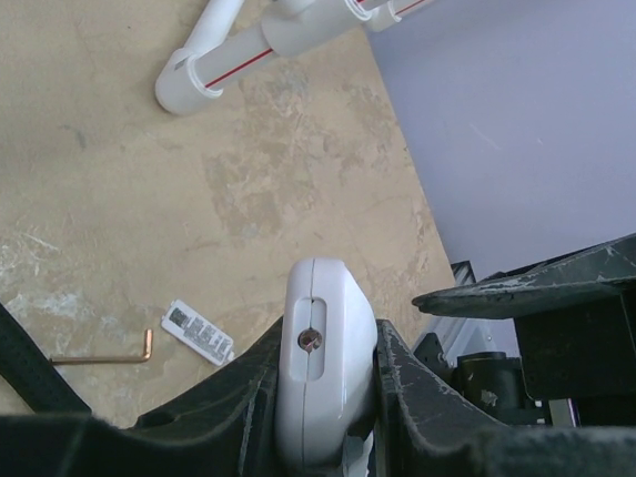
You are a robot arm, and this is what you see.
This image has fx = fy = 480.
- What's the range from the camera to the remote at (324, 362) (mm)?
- Approx. 98 millimeters.
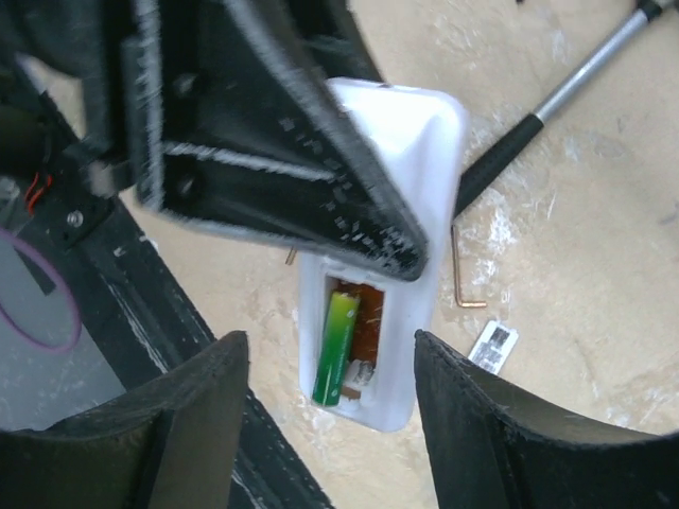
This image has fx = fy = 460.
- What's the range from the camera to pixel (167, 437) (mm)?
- Approx. 73 millimeters.
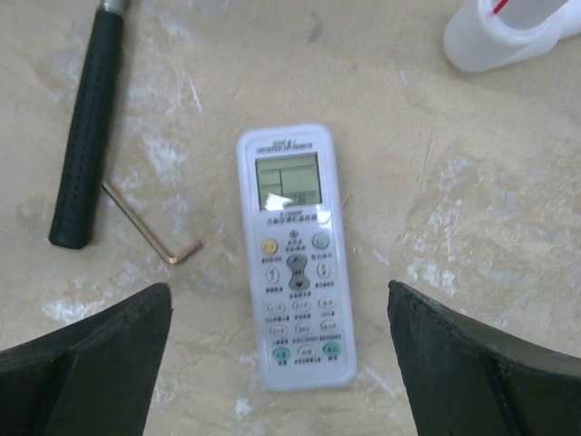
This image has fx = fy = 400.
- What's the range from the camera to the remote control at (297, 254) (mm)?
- Approx. 193 millimeters.
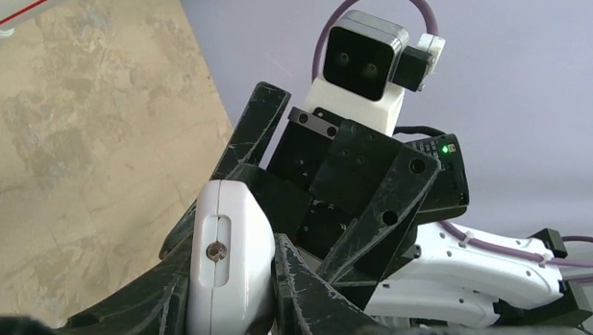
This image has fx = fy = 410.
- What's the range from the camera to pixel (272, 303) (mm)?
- Approx. 106 millimeters.
